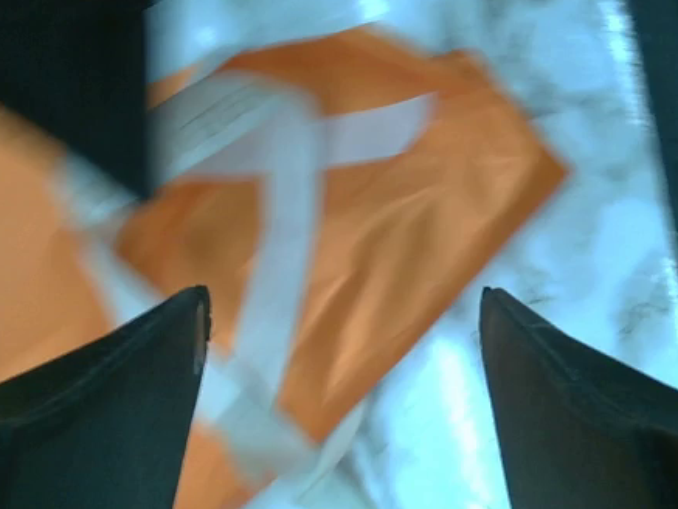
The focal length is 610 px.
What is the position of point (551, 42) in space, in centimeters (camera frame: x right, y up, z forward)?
(11.1, 11.0, 30.6)

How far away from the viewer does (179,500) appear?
32.3cm

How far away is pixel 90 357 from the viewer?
102mm

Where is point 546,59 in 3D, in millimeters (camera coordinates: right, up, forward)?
(108, 101, 307)

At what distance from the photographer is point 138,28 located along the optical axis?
7.05 inches

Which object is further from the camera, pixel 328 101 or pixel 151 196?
pixel 328 101

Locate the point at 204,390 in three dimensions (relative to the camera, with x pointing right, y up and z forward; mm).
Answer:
(-62, -62, 285)

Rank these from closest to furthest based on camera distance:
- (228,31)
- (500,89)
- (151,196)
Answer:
(151,196)
(500,89)
(228,31)

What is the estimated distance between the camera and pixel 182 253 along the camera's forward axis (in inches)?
12.07

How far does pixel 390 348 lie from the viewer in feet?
0.966

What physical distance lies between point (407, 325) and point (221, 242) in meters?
0.100

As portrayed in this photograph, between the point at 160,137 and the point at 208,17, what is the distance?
0.615 feet

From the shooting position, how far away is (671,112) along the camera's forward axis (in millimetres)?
291

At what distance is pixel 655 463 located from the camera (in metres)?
0.061

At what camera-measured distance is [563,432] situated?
0.295 feet

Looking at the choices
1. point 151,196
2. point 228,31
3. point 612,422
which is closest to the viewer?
point 612,422

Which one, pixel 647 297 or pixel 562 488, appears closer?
pixel 562 488

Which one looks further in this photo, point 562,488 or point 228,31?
point 228,31

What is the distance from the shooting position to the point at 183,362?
5.26 inches

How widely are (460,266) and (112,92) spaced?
0.558 feet

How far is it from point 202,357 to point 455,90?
191mm

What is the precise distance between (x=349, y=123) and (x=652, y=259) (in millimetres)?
165

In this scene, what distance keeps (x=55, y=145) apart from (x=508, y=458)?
0.505 ft
